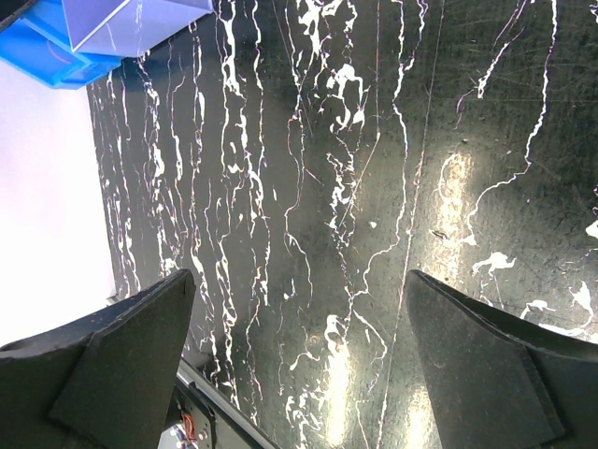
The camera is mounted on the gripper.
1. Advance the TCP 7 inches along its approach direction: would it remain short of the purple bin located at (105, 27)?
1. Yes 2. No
1.
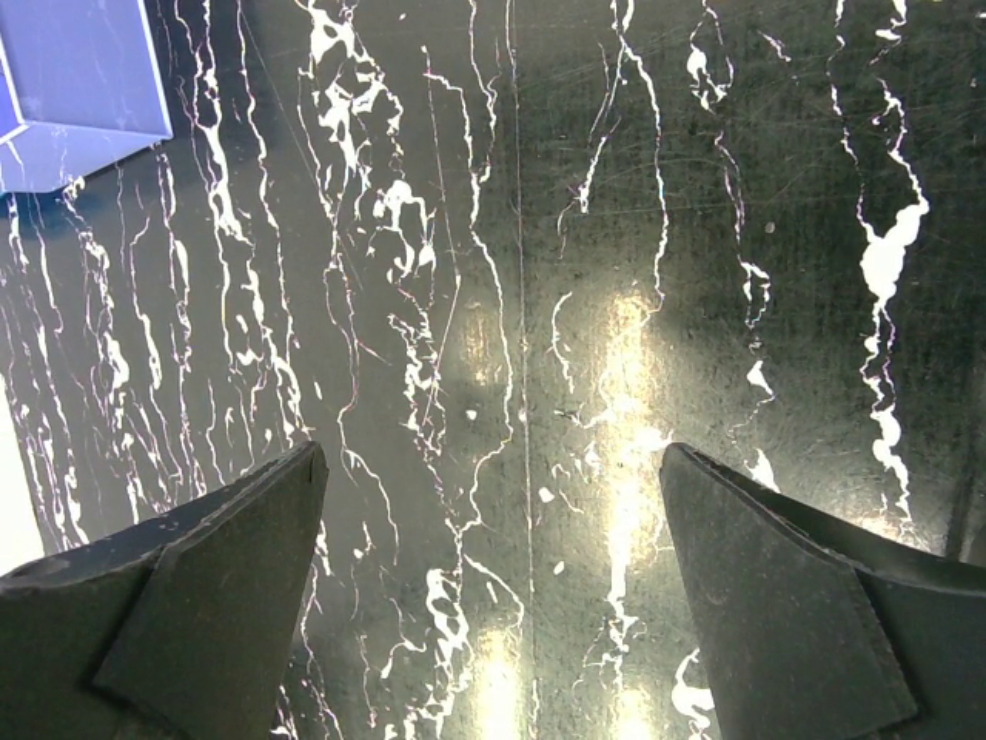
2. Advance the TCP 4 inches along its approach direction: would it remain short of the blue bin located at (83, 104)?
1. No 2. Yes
2.
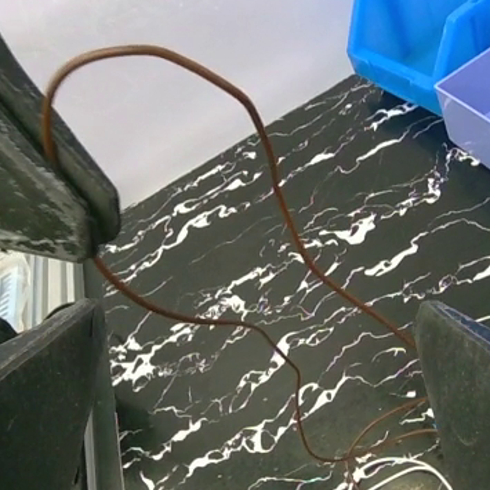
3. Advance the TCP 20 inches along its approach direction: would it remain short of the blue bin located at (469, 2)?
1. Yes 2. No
2.
